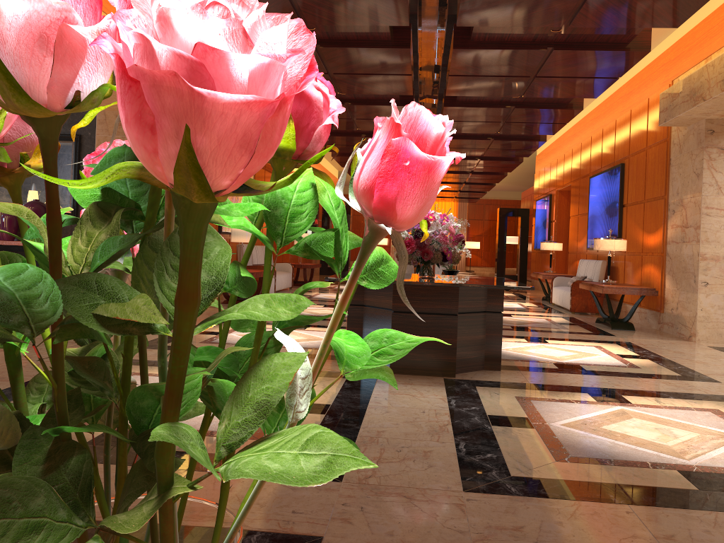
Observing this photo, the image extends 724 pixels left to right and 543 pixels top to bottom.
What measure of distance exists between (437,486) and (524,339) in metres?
4.95

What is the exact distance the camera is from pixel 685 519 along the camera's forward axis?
7.87 feet

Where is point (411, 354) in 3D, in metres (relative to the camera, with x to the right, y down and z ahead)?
(0.39, 0.85, 4.93)

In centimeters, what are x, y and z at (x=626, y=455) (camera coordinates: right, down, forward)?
(133, 105, 314)

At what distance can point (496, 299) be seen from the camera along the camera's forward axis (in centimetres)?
527

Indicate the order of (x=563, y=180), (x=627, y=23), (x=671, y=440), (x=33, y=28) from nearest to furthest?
(x=33, y=28)
(x=671, y=440)
(x=627, y=23)
(x=563, y=180)

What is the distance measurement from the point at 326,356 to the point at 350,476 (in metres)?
2.49

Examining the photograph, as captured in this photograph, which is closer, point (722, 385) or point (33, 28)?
point (33, 28)

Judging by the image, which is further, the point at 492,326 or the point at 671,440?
the point at 492,326

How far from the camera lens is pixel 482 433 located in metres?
3.43

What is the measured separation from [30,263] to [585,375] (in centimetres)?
538

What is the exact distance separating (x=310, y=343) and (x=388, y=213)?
6.10m

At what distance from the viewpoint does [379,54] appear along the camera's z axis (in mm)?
7402

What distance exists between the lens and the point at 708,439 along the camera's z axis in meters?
3.49

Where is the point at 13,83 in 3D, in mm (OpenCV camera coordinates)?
(-126, -59, 226)

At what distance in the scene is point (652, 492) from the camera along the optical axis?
2663 mm

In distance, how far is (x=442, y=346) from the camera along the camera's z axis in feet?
16.1

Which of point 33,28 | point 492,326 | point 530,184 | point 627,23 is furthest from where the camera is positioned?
point 530,184

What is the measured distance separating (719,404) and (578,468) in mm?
2052

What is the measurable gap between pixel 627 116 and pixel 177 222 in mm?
11283

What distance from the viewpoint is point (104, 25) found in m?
0.23

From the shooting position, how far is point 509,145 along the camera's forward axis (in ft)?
43.5

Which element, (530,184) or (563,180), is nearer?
(563,180)
